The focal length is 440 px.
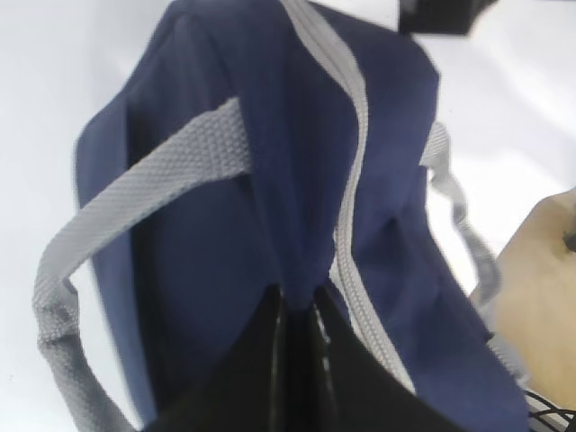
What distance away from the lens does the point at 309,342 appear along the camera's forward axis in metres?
0.10

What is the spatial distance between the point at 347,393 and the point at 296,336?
0.106 ft

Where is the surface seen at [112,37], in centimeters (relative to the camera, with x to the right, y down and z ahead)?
(-15.5, -14.6, 39.6)

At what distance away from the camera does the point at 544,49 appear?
511 millimetres

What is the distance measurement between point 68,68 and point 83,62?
0.52 inches

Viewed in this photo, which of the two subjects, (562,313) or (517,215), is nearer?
(517,215)

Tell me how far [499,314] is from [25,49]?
1274 millimetres

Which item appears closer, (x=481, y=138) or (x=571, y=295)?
(x=481, y=138)

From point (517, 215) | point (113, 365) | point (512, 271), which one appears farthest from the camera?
point (512, 271)

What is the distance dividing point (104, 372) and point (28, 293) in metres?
0.09

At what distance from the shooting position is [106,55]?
39.3 centimetres

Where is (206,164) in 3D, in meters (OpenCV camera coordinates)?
(-0.021, -0.010, 0.115)

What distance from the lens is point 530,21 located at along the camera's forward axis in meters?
0.52

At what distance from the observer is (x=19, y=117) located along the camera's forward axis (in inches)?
14.83

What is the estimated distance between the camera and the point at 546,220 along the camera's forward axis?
135.6 centimetres

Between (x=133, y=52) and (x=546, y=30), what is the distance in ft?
1.51

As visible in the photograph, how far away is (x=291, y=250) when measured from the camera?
0.11 m

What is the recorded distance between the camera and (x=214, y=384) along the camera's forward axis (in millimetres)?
73

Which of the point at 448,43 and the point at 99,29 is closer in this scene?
the point at 99,29

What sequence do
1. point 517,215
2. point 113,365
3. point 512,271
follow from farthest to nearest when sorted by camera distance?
1. point 512,271
2. point 517,215
3. point 113,365

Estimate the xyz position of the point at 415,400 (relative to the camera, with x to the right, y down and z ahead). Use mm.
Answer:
(20, 31, 69)

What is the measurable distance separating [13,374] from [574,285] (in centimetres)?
145.7

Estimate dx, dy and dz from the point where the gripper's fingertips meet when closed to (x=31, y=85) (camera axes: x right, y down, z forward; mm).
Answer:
(-223, -135, 264)

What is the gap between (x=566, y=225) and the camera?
1369 mm

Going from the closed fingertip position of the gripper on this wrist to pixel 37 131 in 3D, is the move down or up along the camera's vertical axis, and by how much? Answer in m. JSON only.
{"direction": "up", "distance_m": 0.094}

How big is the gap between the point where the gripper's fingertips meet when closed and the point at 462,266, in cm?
35.5

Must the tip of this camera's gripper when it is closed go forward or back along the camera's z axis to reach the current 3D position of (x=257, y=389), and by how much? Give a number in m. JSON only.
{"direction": "back", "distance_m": 0.049}
